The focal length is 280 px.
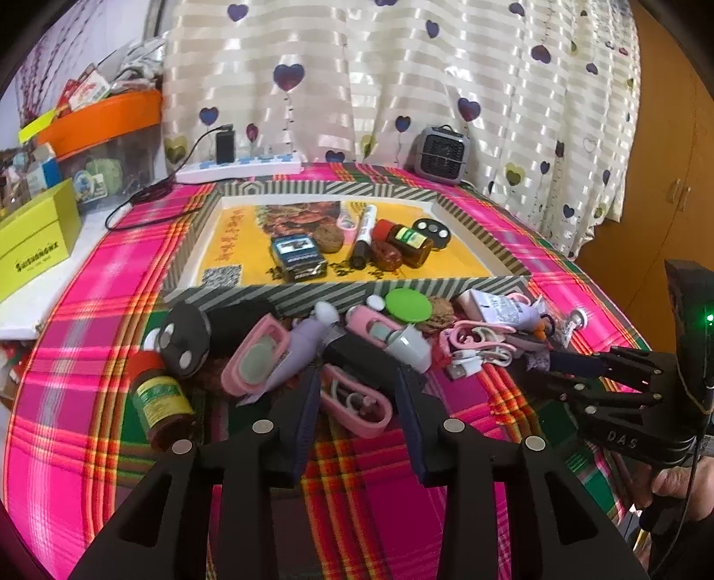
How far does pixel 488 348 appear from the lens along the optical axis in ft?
0.59

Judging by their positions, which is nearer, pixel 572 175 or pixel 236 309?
pixel 236 309

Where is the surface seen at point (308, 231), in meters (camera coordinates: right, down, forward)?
(-0.052, -0.078, 0.288)

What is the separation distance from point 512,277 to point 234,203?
1.135ft

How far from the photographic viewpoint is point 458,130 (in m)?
0.57

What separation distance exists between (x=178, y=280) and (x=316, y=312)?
0.12 m

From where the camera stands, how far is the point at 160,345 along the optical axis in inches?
5.28

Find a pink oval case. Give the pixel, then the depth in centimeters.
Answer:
[355, 404], 14.0 centimeters

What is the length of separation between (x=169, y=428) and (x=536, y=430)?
221 millimetres

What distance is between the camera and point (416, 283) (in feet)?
0.64

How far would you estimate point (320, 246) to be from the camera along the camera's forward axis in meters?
0.25

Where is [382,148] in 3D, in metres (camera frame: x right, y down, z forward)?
(0.061, -0.369, 0.582)

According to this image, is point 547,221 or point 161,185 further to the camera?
point 547,221

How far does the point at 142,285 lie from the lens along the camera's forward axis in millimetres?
202

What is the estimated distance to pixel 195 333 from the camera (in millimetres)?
133

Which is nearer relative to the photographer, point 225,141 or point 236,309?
point 236,309

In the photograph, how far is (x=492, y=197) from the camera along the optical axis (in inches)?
28.26

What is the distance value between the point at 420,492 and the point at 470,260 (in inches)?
10.21
